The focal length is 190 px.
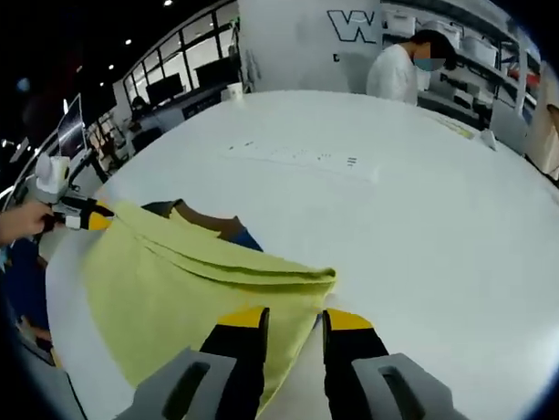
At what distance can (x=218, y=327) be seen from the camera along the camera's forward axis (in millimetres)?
78

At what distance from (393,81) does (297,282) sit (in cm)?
98.8

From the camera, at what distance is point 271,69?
213.1 cm

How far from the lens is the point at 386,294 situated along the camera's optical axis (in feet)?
0.45

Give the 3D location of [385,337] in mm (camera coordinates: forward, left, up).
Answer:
(111, -83, -100)

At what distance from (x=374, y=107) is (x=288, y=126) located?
35.0cm

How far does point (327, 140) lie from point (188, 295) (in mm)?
344

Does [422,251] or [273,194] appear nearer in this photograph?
[422,251]

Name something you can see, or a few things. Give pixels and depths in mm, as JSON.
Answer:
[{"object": "pale yellow folded cloth garment", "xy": [196, 286], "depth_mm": 160}, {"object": "dark brown flat template", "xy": [201, 219], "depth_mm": 226}]

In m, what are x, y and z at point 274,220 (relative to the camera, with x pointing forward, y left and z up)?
(0.219, 0.006, -0.012)

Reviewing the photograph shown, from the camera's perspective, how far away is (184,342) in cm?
11.8

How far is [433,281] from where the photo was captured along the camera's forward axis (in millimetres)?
132

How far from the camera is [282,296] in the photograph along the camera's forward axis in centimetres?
14.6

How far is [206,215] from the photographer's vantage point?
0.750ft

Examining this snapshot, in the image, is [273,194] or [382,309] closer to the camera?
[382,309]

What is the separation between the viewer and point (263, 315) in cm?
9.1

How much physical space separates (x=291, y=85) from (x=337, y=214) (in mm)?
2602

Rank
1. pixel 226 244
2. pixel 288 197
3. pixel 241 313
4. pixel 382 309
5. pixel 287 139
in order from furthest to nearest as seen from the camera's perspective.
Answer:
1. pixel 287 139
2. pixel 288 197
3. pixel 226 244
4. pixel 382 309
5. pixel 241 313
